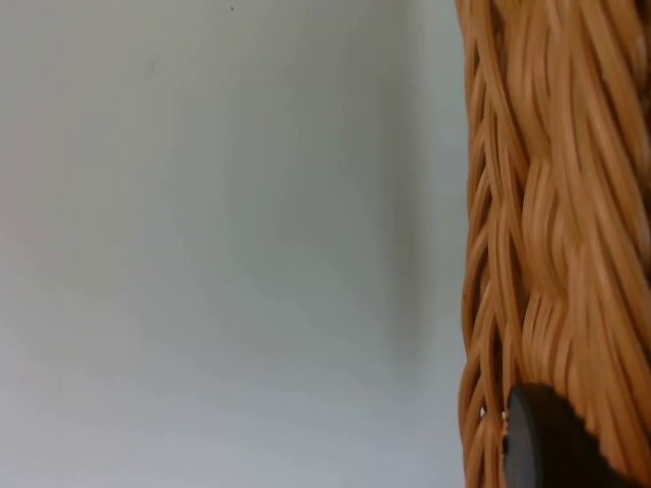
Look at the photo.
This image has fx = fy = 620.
**How much distance separates the camera from the spot at pixel (91, 364)?**
28.1 centimetres

**How far is the spot at pixel (158, 50) located from the spot at pixel (363, 262)?**
14.8 centimetres

**The spot at pixel (461, 126) closer than the spot at pixel (128, 207)? (Y/N)**
N

**what depth is the spot at pixel (363, 262) at**
34.1 centimetres

**how far away is the spot at pixel (461, 126) from the spot at pixel (128, 207)**
19.3 centimetres

**Of the spot at pixel (323, 411) and the spot at pixel (158, 50), which is a longer way from the camera?**
the spot at pixel (323, 411)

**Report the depth value at the spot at pixel (322, 334).**
33.1 centimetres

